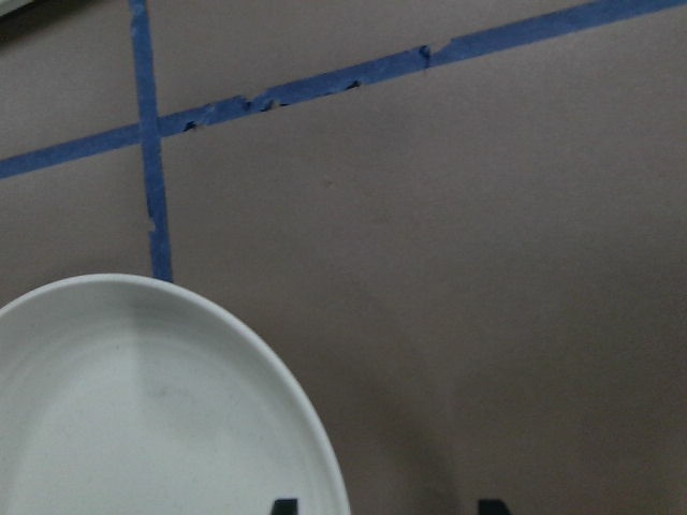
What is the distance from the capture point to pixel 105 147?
0.759 ft

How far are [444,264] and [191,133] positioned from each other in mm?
124

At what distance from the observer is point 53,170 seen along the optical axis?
23.7cm

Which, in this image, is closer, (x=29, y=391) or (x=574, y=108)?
(x=574, y=108)

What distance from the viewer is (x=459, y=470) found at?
0.584 feet

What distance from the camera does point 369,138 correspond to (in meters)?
0.196

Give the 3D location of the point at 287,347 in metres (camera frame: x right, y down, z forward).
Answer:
(-0.023, 0.037, 0.200)

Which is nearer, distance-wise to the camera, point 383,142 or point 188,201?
point 383,142

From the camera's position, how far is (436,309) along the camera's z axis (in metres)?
0.185

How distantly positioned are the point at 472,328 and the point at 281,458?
0.088m

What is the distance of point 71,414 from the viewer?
0.726ft

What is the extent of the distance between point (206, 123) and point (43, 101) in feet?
0.306

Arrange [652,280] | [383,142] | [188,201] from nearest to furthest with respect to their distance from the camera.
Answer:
[652,280], [383,142], [188,201]

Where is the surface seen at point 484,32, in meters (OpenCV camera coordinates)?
(0.053, -0.084, 0.186)

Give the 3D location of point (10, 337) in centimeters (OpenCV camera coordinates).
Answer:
(-14.4, 3.5, 21.3)

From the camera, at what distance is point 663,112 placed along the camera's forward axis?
16.7cm

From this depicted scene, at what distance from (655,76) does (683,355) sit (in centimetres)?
9.4

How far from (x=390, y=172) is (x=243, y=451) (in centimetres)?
12.5

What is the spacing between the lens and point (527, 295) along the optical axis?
6.91 inches

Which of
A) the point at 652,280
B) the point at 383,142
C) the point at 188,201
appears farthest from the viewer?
the point at 188,201

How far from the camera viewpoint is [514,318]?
176 mm

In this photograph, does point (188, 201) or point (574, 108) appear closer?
point (574, 108)

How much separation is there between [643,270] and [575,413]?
5.3cm
